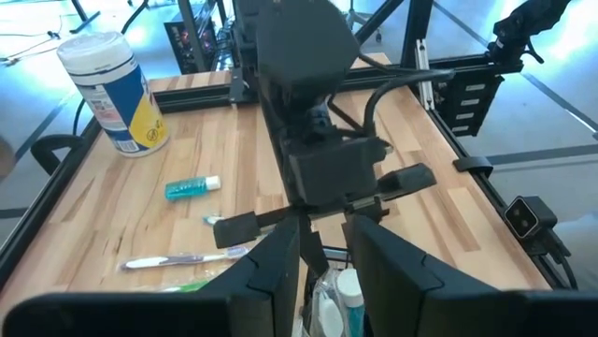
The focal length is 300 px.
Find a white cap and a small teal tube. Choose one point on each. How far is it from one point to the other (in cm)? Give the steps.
White cap: at (348, 281), depth ≈ 19.3 cm
Small teal tube: at (190, 187), depth ≈ 50.9 cm
Gap in the image plane ≈ 22.1 cm
Depth gap = 50.9 - 19.3 = 31.6 cm
Straight-line distance = sqrt(gap in the image plane^2 + depth gap^2) = sqrt(22.1^2 + 31.6^2) = 38.6 cm
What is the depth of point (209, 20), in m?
2.438
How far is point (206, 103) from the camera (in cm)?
70.8
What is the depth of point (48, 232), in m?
0.483
